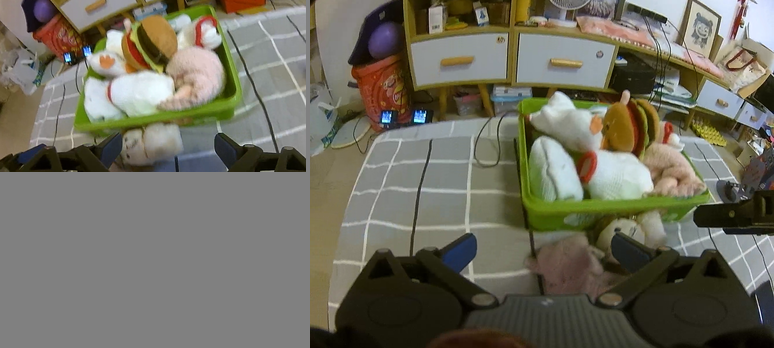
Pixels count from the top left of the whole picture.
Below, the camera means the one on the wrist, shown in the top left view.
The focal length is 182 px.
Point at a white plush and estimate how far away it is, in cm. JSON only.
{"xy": [153, 143], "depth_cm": 21.6}
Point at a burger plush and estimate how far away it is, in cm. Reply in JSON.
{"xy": [152, 41], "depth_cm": 22.6}
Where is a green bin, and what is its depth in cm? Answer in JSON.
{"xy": [166, 117], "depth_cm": 21.3}
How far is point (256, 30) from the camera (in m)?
0.308
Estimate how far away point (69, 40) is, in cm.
97.0
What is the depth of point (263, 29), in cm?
30.3
